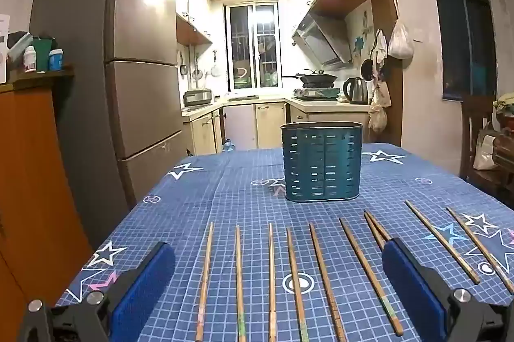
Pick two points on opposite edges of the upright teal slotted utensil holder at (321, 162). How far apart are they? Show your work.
True size ≈ 14.8 cm
Edges: (283, 163), (361, 162)
Size in the image = √((361 − 283)² + (163 − 162)²) = 78 px
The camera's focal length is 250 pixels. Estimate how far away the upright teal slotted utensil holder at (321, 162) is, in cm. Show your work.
Depth = focal length × true size ÷ size in the image = 250 × 14.8 ÷ 78 = 47.4 cm
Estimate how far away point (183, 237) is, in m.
0.37
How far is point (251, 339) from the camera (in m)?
0.20
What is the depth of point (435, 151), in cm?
152.7
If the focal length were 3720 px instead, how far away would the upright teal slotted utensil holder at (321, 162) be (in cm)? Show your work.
Depth = focal length × true size ÷ size in the image = 3720 × 14.8 ÷ 78 = 705.8 cm
